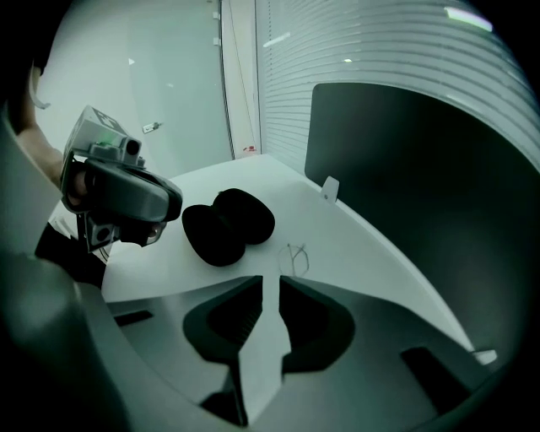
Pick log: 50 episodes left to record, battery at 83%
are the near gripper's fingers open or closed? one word Open
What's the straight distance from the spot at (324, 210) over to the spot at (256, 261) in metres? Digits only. 0.180
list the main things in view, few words White table, black two-lobed object, thin wire-like item, handheld device, dark partition, blinds
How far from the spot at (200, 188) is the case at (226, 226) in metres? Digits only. 0.209
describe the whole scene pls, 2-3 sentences A wide-angle gripper view looks over a white table with a black two-lobed object and a thin wire-like item on it. At left, someone's arm reaches in beside a chunky handheld device. A dark partition stands along the right side of the table, with blinds behind it.
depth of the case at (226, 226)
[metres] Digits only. 0.220
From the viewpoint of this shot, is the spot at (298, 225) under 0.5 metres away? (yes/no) yes
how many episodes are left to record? There are 50 episodes left to record.
